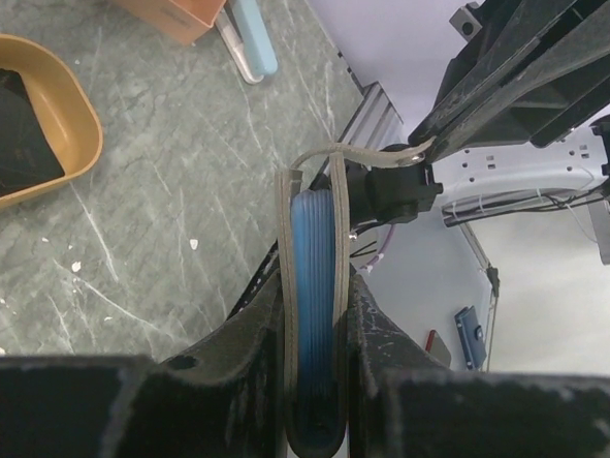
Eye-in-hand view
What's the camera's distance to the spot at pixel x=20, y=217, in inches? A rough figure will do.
approximately 13 inches
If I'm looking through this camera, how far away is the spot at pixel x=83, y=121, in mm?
approximately 348 millimeters
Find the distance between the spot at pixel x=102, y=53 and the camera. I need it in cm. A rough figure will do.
approximately 41 centimeters
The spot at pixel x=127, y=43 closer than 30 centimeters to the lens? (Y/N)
N
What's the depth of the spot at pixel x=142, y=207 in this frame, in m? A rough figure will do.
approximately 0.40 meters
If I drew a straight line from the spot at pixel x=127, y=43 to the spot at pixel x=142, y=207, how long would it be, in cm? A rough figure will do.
approximately 16 centimeters
